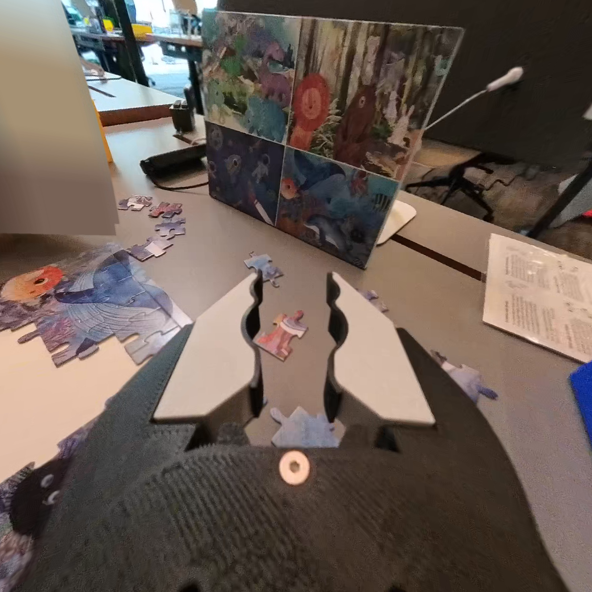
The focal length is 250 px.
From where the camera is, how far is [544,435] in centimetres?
19.9

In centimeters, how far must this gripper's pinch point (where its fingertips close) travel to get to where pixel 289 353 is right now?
10.9

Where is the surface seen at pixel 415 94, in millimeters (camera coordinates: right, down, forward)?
(105, -178, 219)

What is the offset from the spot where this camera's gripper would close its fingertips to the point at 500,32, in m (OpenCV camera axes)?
(0.171, -0.206, 0.055)

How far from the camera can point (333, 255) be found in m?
0.343

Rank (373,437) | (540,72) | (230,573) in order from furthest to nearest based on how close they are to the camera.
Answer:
(540,72)
(373,437)
(230,573)

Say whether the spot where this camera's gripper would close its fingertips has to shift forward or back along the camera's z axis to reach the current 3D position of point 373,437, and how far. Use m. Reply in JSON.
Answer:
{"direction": "back", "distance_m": 0.088}

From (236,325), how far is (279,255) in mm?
254

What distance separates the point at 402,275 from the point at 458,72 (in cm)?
20.3

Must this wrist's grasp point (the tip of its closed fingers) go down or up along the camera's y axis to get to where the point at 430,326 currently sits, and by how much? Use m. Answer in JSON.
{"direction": "down", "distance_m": 0.048}

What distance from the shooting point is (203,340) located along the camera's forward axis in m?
0.086

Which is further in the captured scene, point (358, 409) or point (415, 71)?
point (415, 71)

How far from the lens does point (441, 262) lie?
1.145 ft

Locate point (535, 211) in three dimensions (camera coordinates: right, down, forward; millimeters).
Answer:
(1966, -690, 2040)

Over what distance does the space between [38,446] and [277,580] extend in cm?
23.2

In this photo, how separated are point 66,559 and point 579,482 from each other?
0.963 feet

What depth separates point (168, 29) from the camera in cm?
383.6

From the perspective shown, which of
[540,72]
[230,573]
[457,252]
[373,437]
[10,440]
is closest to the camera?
[230,573]

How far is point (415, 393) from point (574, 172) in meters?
4.142

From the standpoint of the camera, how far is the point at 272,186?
1.152 feet

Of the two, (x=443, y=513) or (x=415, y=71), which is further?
(x=415, y=71)

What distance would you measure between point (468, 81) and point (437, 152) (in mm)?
57

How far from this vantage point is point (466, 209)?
1.962 meters

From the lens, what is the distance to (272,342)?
24.3 centimetres

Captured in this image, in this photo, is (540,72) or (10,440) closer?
(10,440)

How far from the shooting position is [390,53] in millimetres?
216

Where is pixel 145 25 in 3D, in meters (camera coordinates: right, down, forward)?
(-1.803, -3.242, 2.979)
